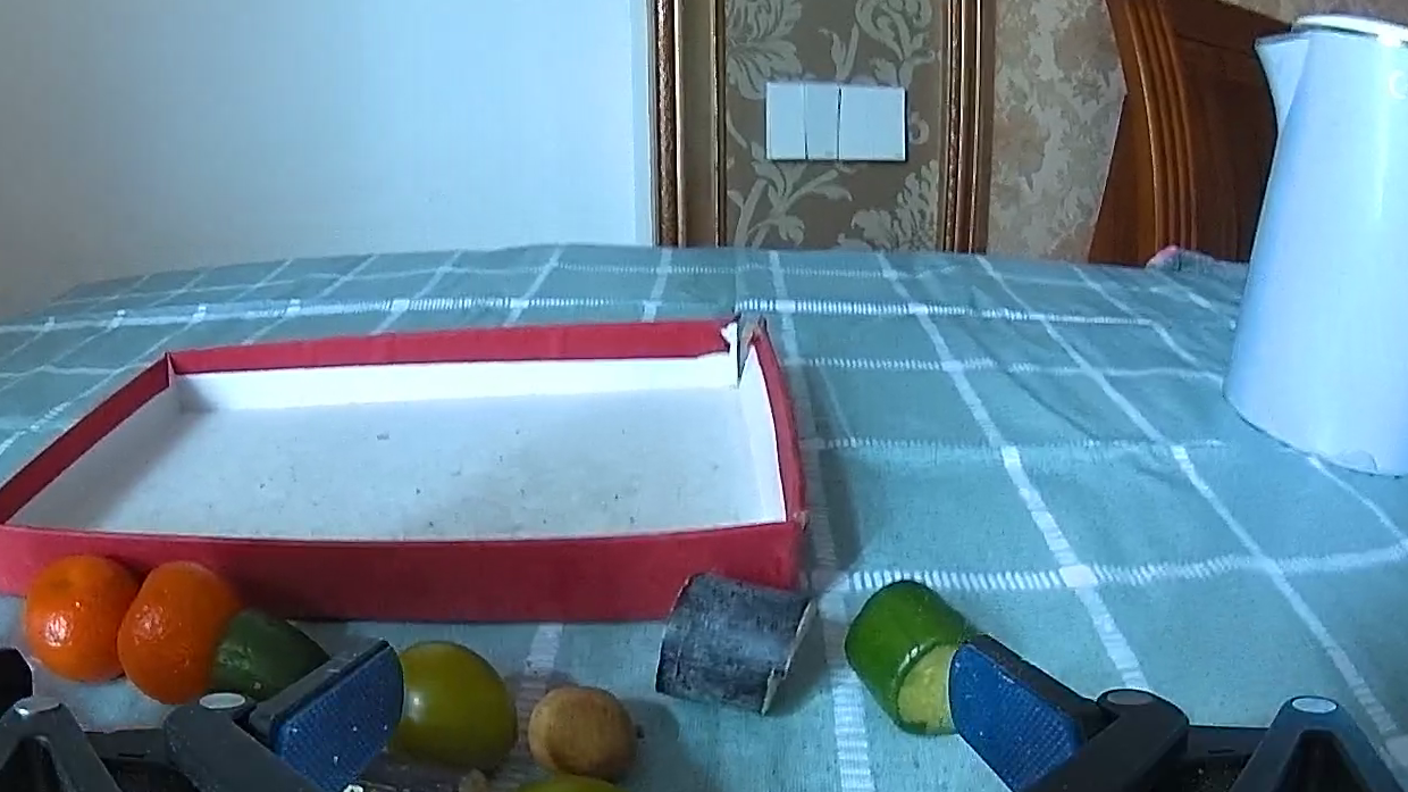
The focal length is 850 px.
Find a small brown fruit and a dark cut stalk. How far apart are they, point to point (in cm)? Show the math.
Small brown fruit: at (581, 733), depth ~ 19.0 cm
Dark cut stalk: at (735, 656), depth ~ 20.6 cm
Difference in the image plane ~ 4.0 cm
Depth difference = 20.6 - 19.0 = 1.6 cm
Distance = sqrt(difference in the image plane**2 + depth difference**2) = sqrt(4.0**2 + 1.6**2) = 4.3 cm
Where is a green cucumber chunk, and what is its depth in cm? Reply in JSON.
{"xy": [908, 653], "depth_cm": 20.4}
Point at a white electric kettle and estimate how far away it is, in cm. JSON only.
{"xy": [1385, 256], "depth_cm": 30.5}
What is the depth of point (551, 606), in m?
0.251
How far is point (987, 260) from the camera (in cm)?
67.3
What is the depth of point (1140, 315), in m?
0.557
